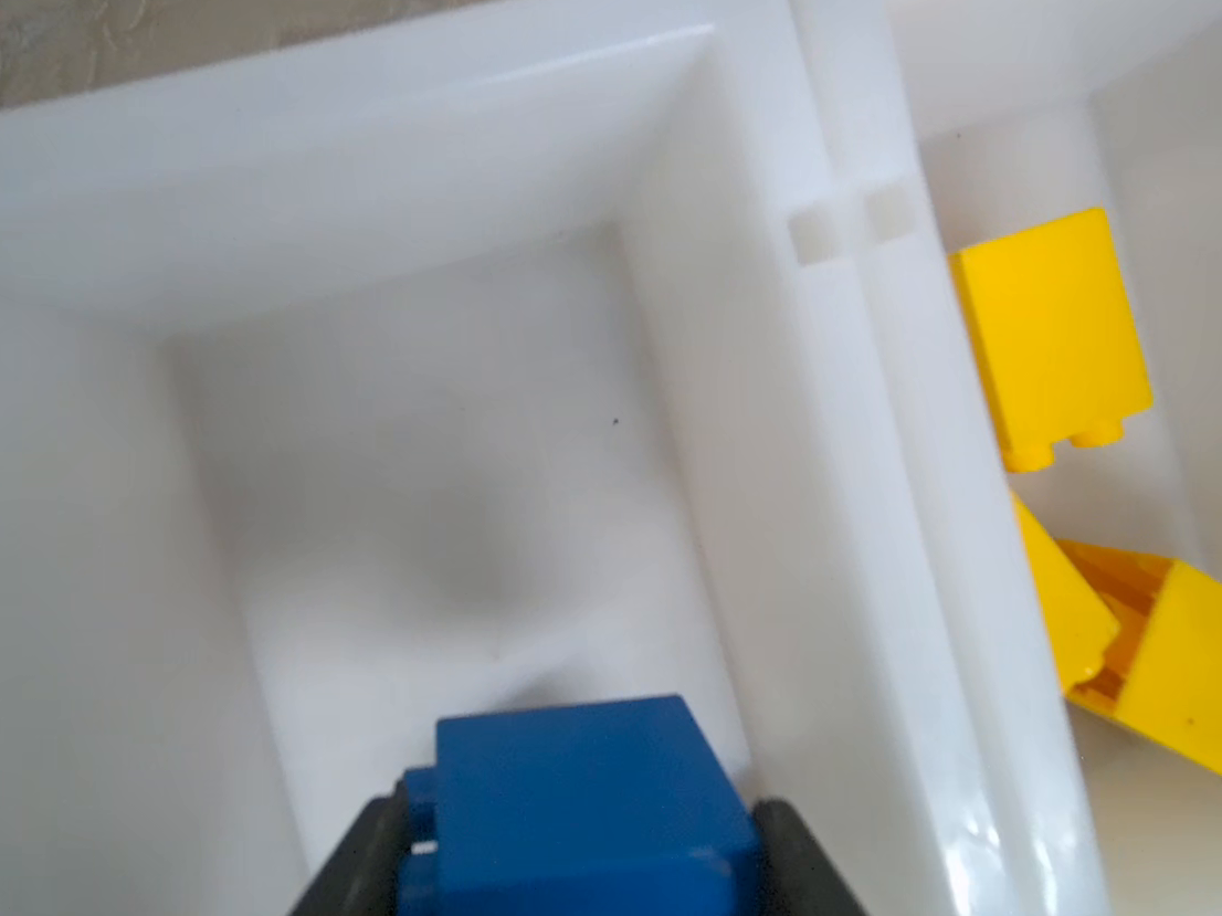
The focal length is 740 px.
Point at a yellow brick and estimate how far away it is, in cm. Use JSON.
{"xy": [1039, 284], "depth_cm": 14.1}
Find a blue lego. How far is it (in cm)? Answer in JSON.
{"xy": [582, 887], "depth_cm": 8.2}
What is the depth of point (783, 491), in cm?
10.6
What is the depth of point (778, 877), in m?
0.081
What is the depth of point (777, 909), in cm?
8.2
